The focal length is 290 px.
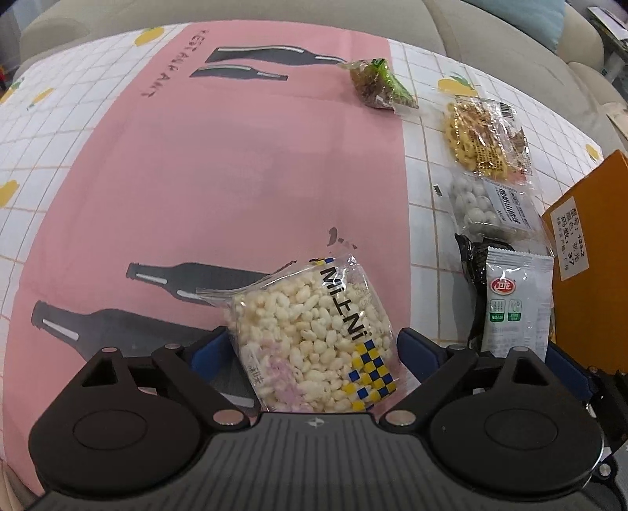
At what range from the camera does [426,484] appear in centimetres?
4.0

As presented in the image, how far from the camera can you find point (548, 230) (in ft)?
0.69

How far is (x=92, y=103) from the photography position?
220 mm

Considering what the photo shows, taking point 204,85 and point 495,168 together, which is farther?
point 204,85

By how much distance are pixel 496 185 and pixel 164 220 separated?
0.26m

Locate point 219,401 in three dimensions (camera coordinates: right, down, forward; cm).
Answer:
(-2.4, 3.5, 6.5)

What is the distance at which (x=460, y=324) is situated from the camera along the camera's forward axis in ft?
0.58

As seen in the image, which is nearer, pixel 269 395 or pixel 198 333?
pixel 269 395

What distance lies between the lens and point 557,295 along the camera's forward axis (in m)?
0.19

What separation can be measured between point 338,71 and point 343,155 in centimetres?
12.9

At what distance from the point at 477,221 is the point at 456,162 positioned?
0.08 m

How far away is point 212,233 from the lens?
0.18 meters

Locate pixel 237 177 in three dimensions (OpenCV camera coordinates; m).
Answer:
(-0.055, -0.060, 0.197)

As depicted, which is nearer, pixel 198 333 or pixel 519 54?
pixel 198 333

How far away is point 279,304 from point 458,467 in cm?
10.3

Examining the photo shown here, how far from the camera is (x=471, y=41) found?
39.5 cm

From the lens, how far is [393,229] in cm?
19.6
